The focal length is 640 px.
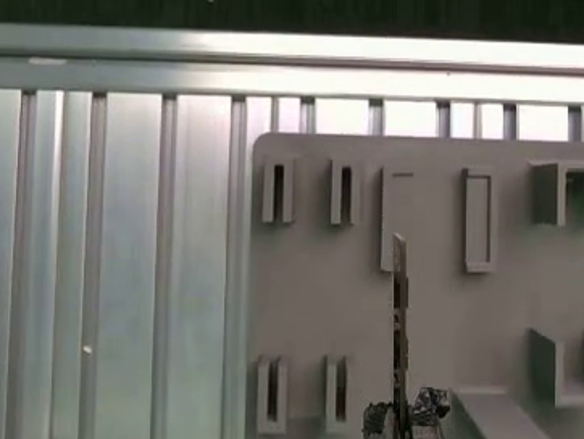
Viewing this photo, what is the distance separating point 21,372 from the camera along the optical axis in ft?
1.245

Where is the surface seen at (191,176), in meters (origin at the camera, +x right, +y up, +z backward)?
(-0.056, 0.025, -0.371)

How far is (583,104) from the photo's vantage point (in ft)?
1.184

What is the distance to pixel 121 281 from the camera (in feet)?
1.229

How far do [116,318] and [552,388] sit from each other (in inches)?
9.44

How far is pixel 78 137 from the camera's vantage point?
0.372 meters

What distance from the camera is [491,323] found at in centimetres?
36.0

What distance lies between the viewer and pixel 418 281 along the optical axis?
36.0cm

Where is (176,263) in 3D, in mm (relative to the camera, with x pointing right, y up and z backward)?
(-64, -24, -373)

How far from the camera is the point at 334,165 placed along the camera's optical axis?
0.350 meters

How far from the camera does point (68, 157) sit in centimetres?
37.3

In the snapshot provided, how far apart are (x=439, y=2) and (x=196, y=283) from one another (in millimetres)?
942

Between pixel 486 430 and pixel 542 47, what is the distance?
21.6 centimetres

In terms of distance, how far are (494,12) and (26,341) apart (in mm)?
1028
